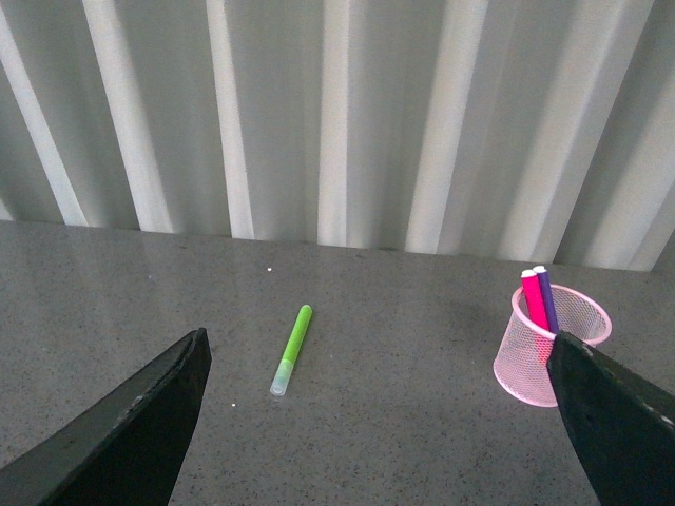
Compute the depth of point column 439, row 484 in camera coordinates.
35.3 centimetres

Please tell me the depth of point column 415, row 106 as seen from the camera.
59.4 centimetres

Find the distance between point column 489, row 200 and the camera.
67.5 centimetres

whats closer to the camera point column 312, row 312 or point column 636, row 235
point column 312, row 312

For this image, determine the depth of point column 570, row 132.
55.9 centimetres

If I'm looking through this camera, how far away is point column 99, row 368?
44.8 centimetres

